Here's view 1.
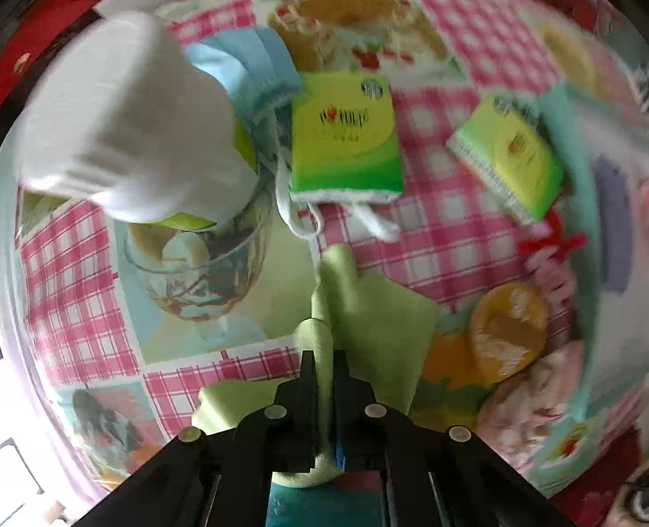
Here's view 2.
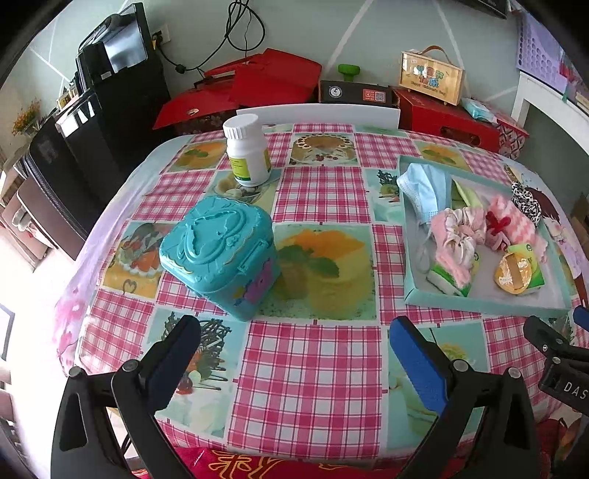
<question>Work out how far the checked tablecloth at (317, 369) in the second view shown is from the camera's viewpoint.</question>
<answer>17.4 centimeters</answer>
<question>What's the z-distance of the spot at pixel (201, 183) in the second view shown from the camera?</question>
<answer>34.7 centimeters</answer>
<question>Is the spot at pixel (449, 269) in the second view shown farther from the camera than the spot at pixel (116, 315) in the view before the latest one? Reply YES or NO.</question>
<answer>YES</answer>
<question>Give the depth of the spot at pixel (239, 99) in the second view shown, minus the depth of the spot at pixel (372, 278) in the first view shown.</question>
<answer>35.6 centimeters</answer>
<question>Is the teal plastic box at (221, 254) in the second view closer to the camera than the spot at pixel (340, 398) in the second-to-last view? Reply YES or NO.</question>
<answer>NO</answer>
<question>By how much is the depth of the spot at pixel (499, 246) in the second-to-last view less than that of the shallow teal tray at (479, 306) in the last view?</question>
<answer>5.5 centimeters</answer>
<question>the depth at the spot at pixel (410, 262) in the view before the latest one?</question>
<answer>11.2 centimeters</answer>
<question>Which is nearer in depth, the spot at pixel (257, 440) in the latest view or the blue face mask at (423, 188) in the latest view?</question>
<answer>the spot at pixel (257, 440) in the latest view</answer>
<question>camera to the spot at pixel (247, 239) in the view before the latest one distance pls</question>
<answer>11.3 centimeters</answer>
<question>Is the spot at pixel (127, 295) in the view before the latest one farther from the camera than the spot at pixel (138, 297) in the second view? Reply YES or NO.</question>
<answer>NO</answer>
